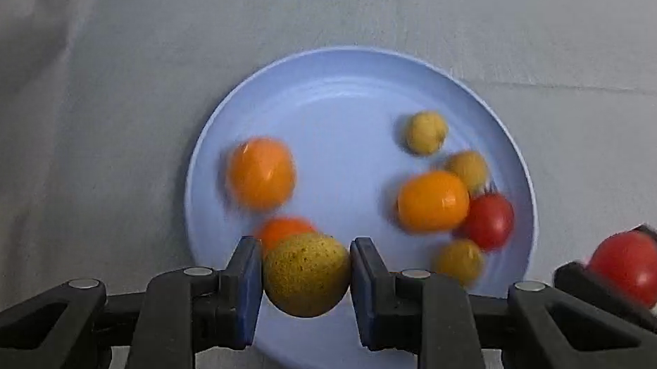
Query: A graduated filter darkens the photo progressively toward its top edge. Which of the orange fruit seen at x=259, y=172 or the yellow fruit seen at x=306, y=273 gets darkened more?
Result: the orange fruit
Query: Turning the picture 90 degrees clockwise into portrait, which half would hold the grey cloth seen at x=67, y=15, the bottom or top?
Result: top
